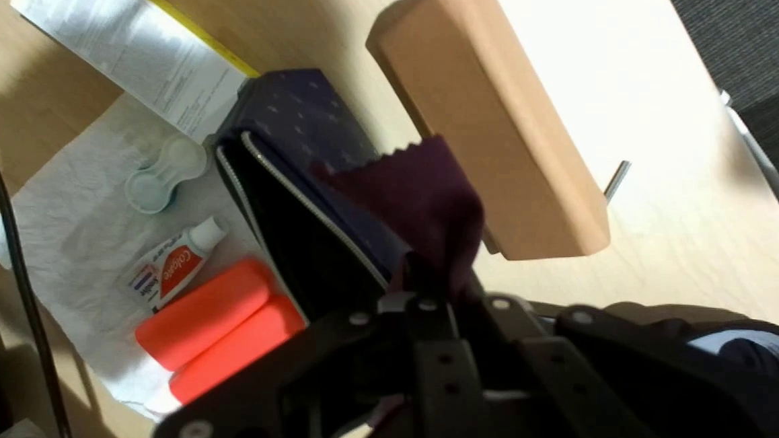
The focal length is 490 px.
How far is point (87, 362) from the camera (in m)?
0.378
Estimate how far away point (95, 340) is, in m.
0.375
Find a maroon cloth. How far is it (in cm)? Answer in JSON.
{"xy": [412, 188], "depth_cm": 15.2}
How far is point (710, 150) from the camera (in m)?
0.307
